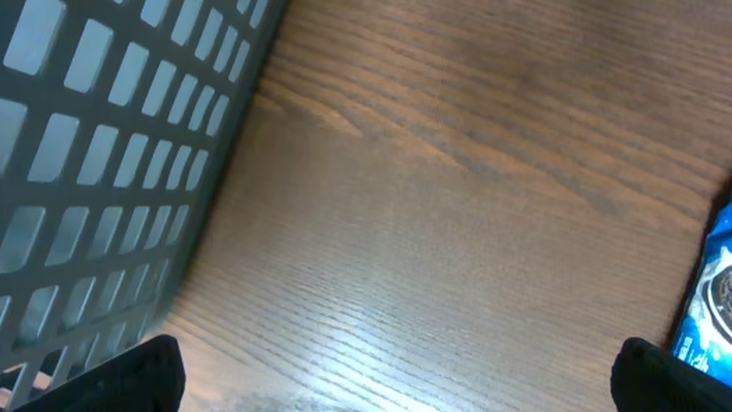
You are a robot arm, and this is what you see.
**Question:** What's the camera depth reading for pixel x=295, y=14?
**Answer:** 0.334 m

**Question:** What is the range offset of pixel x=315, y=71 behind pixel x=656, y=373?
**Answer:** 0.253 m

**Question:** How far is pixel x=581, y=248 from where the picture was taken?
**Answer:** 0.290 m

**Question:** I'd like the distance from the camera to pixel x=479, y=334.
**Answer:** 0.302 m

**Question:** Give the depth of pixel x=658, y=223 relative to the camera.
**Answer:** 0.281 m

**Question:** what depth is pixel x=663, y=220 at
**Answer:** 0.280 m

**Question:** Give me the direct distance from pixel x=479, y=334 to pixel x=663, y=220.
**Answer:** 0.141 m

